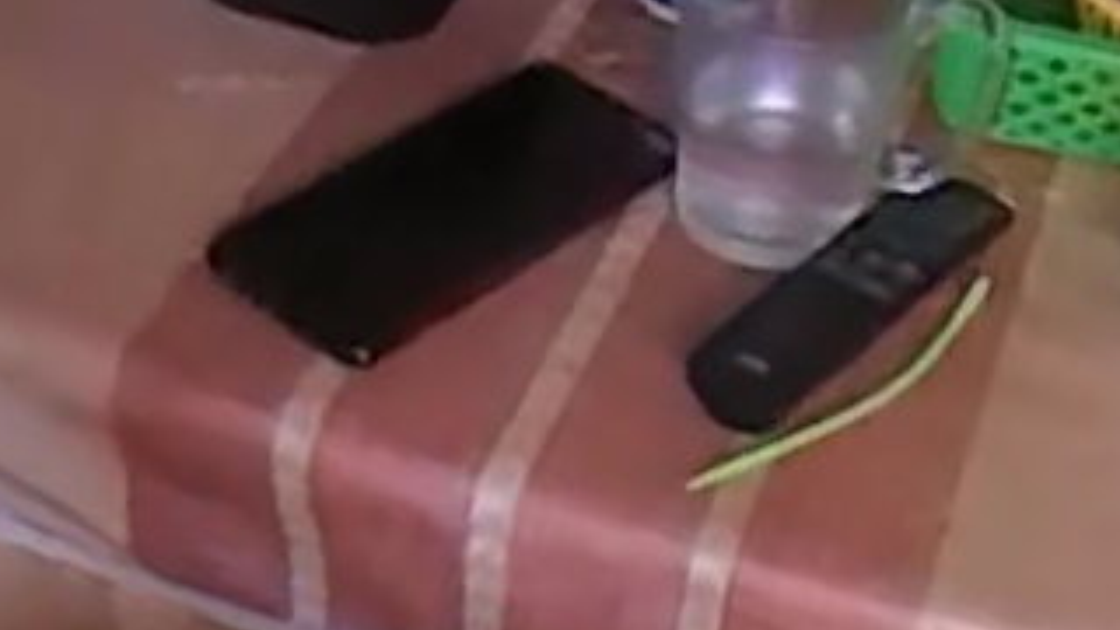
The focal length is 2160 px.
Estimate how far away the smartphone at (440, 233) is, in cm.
74.5
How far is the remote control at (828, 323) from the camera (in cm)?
71.2
